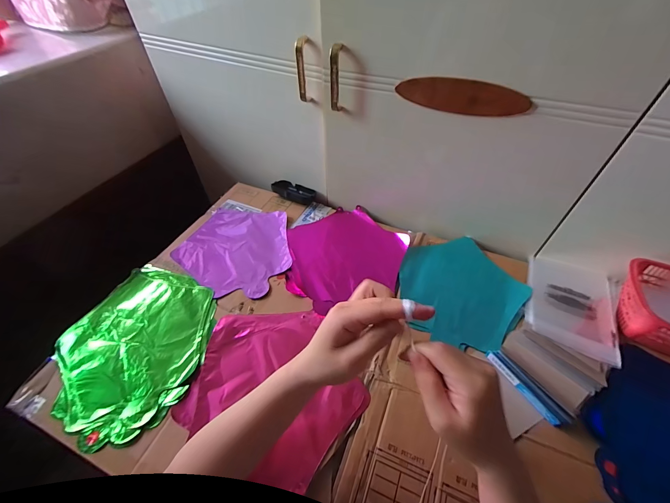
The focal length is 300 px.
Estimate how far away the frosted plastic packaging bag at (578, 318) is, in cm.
53.5
